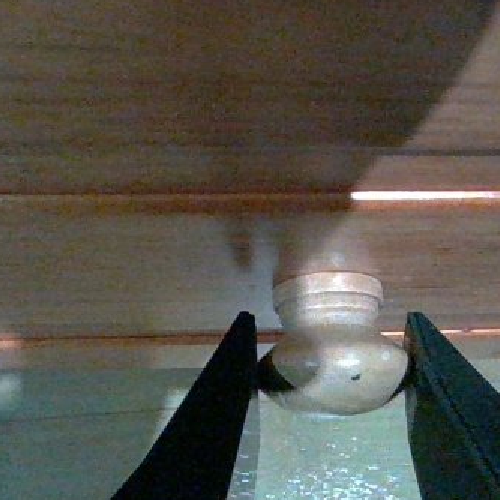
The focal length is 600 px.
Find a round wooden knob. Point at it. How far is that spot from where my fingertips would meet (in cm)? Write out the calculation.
Where the fingertips would meet: at (325, 340), depth: about 10.2 cm
Round wooden knob: at (335, 364), depth: about 8.4 cm
Ahead = object depth - fingertip depth = 8.4 - 10.2 = -1.8 cm
Right of the fingertips: about 0.0 cm
Down from the fingertips: about 0.0 cm
Straight-line distance = sqrt(ahead^2 + right^2 + down^2) = sqrt((-1.8)^2 + 0.0^2 + 0.0^2) = 1.8 cm
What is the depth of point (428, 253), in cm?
8.8
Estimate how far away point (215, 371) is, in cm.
7.8
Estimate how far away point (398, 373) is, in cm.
8.7
